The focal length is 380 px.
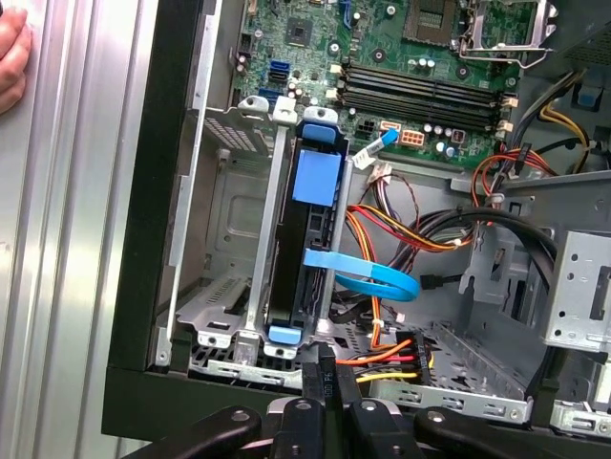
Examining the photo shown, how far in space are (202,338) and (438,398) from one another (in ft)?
0.408

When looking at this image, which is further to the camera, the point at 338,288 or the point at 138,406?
the point at 338,288

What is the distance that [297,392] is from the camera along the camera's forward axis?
18.8 centimetres

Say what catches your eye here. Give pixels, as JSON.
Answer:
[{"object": "disk", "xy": [307, 248]}, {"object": "metal drive cage", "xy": [250, 288]}, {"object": "blue ribbon cable", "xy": [368, 272]}]

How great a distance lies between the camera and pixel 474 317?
1.116 feet

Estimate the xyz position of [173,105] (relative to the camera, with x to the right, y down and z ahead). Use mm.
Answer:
(-61, -59, 174)

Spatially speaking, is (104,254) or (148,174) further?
(104,254)

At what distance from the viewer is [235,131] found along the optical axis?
243mm

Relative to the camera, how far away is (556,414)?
19.2 centimetres

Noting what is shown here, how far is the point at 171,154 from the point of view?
175 mm

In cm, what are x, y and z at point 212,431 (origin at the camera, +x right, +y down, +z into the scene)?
(-2.3, 5.0, 9.4)

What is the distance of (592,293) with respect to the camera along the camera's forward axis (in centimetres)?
19.3

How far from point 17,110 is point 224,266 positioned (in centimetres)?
23.6

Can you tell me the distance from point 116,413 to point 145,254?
8.0 centimetres

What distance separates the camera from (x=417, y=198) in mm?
345

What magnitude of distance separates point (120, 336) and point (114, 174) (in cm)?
21.7

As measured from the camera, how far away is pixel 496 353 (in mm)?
295

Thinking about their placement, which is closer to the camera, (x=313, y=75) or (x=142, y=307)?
(x=142, y=307)
